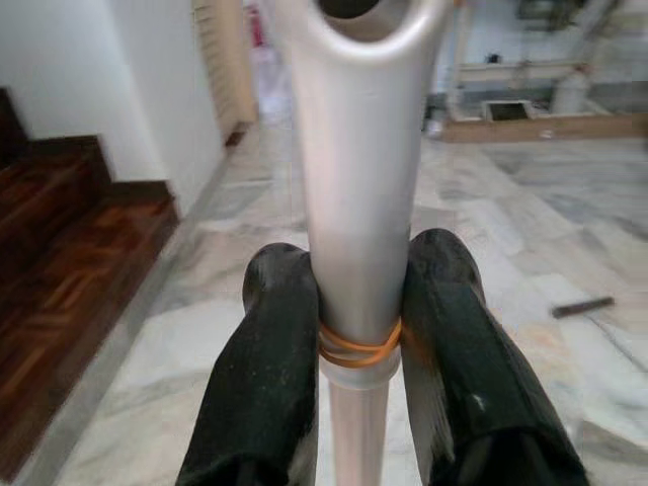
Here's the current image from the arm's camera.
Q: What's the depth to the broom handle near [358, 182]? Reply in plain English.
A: Estimated at 0.07 m.
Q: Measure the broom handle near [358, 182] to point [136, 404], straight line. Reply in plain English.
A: Estimated: 1.08 m.
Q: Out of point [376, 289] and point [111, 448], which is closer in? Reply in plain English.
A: That's point [376, 289].
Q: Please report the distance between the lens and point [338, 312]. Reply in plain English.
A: It's roughly 0.09 m from the lens.
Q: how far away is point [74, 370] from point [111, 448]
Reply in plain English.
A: roughly 0.19 m
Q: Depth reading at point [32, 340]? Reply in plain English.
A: Depth: 0.90 m.
